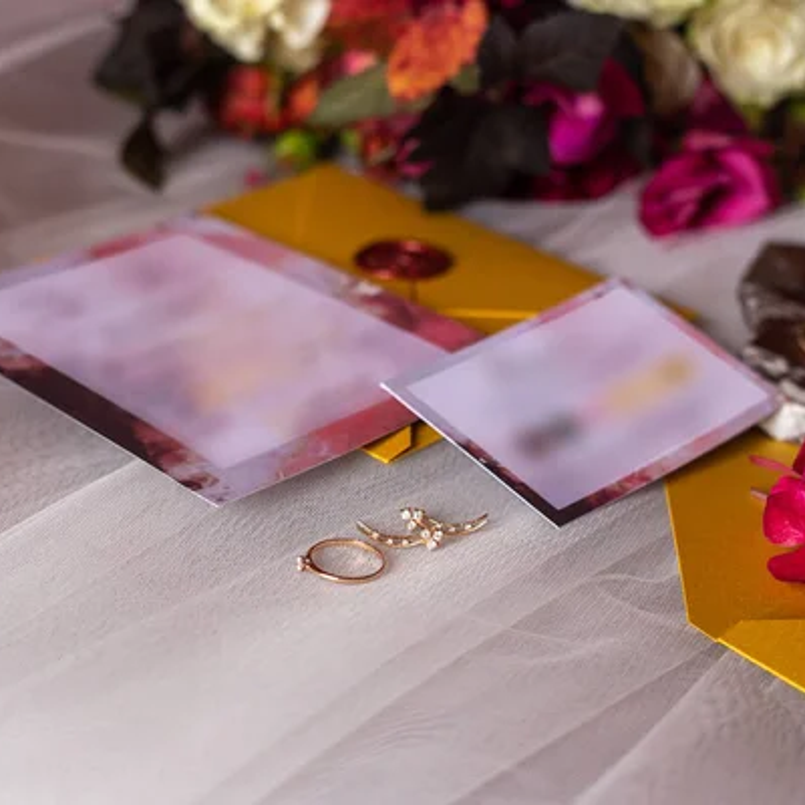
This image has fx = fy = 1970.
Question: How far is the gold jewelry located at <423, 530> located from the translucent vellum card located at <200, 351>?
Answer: around 3.5 inches

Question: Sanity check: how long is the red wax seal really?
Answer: around 1.1 inches

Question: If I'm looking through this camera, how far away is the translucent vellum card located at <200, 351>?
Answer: around 20.6 inches

